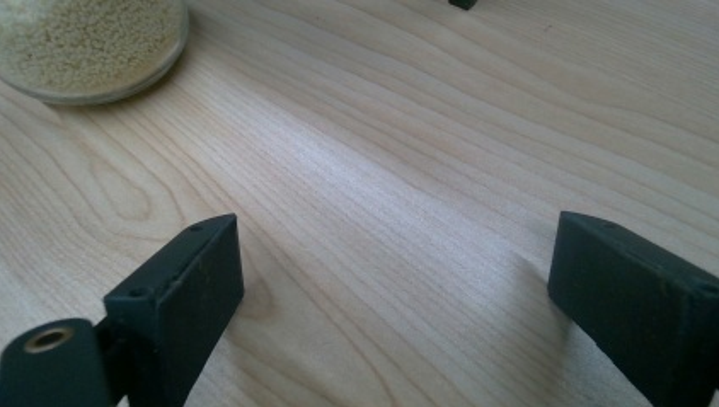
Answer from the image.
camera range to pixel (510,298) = 3 in
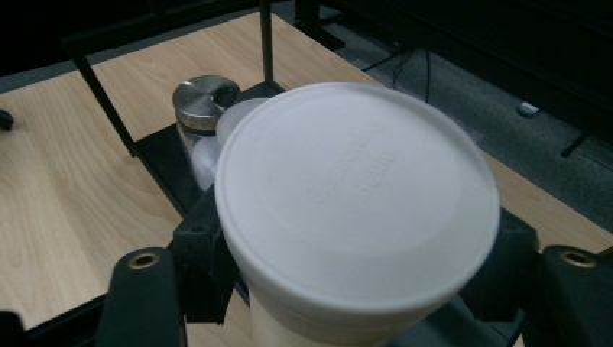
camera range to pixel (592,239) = 12 in
